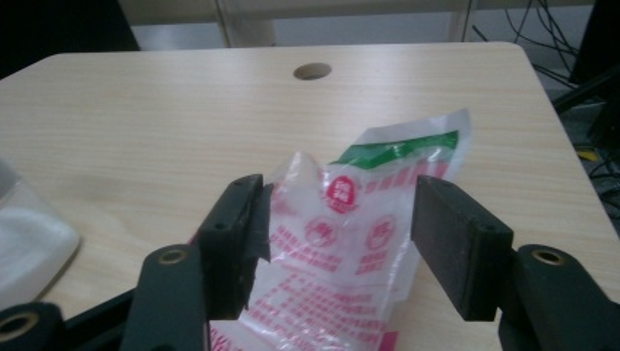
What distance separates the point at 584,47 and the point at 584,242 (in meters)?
1.190

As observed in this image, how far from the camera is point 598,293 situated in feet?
0.180

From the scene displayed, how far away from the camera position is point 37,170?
32.5cm

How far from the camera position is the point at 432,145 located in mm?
186

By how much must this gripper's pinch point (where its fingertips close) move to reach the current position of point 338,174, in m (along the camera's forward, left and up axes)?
(0.090, -0.009, 0.007)

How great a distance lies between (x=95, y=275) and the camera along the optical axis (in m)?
0.221

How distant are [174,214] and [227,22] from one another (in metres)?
1.664

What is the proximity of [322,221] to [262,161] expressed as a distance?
4.90 inches

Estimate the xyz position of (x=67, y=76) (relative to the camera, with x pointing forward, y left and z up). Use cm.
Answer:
(50.7, 38.8, 15.9)

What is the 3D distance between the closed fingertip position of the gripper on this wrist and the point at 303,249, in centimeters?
7.1

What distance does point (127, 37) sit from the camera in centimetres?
117.6

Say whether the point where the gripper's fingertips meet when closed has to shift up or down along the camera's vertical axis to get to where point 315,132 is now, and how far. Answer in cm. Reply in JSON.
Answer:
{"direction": "up", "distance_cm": 4.9}

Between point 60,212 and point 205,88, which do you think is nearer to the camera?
point 60,212

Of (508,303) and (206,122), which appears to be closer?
(508,303)

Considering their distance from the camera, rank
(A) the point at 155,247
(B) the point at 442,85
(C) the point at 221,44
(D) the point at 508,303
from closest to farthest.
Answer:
(D) the point at 508,303, (A) the point at 155,247, (B) the point at 442,85, (C) the point at 221,44

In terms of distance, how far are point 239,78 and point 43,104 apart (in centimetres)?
28.1

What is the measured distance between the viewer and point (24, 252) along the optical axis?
20.1 centimetres

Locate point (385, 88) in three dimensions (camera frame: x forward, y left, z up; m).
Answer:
(0.358, -0.085, 0.098)

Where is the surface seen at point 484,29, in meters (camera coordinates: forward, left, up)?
(1.410, -0.782, 0.650)

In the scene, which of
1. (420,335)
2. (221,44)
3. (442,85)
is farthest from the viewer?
(221,44)

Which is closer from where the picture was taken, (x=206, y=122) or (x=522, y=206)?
(x=522, y=206)

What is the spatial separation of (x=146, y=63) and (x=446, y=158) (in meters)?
0.501

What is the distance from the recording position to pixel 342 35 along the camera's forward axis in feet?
7.205

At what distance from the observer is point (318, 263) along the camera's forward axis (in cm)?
16.8

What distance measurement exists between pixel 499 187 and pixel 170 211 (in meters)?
0.255

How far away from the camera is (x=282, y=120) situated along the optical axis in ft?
1.100

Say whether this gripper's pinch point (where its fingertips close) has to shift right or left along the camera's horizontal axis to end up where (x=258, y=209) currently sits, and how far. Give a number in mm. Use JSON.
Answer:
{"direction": "left", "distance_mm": 23}
